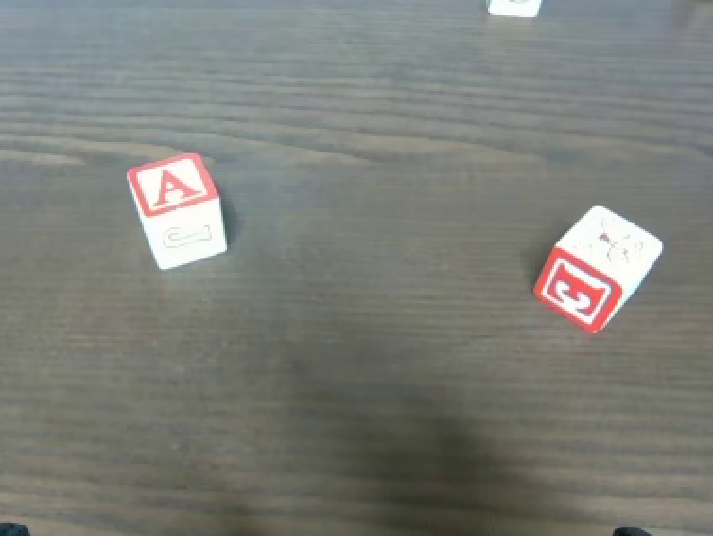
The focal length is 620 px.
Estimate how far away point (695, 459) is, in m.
0.210
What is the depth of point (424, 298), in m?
0.248
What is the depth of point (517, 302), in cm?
24.7
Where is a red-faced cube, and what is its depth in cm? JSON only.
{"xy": [176, 196], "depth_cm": 23.6}
